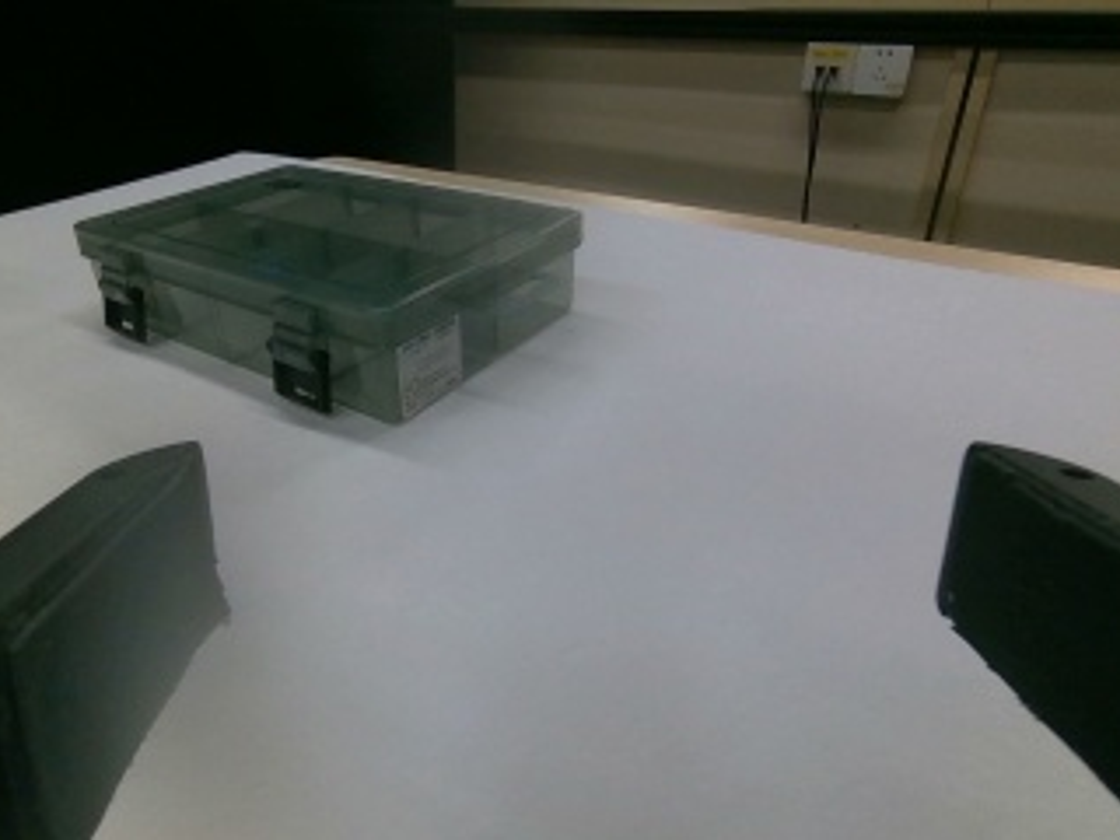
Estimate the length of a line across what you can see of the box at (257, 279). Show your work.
Actual span: about 21.0 cm
Endpoints: (82, 252), (541, 325)
Apparent span = sqrt((541 - 82)^2 + (325 - 252)^2) = 465 px
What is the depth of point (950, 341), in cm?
32.0
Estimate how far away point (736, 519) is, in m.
0.227
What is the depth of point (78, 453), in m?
0.266
